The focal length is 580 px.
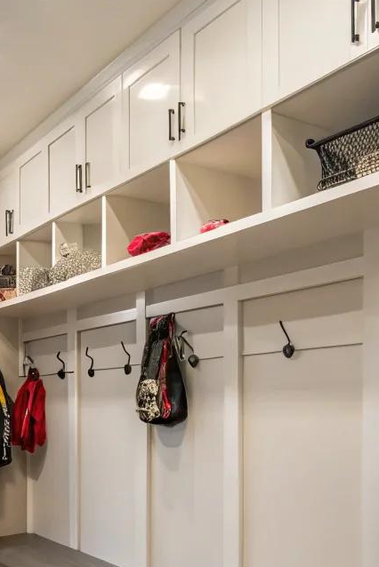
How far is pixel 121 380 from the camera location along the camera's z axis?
2.87 metres

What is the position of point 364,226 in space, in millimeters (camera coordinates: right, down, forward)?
(544, -159, 1989)

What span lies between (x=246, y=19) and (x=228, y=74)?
160mm

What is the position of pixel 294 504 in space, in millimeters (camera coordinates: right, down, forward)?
(378, 810, 2047)

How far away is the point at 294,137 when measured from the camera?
2017 mm

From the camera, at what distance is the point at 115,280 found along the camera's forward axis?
2.61 m

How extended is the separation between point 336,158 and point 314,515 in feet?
3.84

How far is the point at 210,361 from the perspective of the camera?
2476 millimetres

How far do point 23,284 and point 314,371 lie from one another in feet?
5.71

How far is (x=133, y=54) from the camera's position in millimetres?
2558

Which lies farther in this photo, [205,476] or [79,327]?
[79,327]

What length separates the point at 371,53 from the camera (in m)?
1.71

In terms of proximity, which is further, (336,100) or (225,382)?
(225,382)

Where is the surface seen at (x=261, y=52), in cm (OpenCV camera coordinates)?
(20, -68, 199)

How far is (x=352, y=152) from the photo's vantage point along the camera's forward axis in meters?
1.79

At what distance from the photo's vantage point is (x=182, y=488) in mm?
2467

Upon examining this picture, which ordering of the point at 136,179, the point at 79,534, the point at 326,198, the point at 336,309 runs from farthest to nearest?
the point at 79,534, the point at 136,179, the point at 336,309, the point at 326,198

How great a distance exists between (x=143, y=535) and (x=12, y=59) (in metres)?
2.18

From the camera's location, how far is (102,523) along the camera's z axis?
2.82 m

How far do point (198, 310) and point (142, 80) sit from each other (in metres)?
0.95

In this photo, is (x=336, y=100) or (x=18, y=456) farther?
(x=18, y=456)

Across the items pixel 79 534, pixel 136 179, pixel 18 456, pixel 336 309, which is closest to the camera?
pixel 336 309

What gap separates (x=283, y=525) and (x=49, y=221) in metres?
1.86
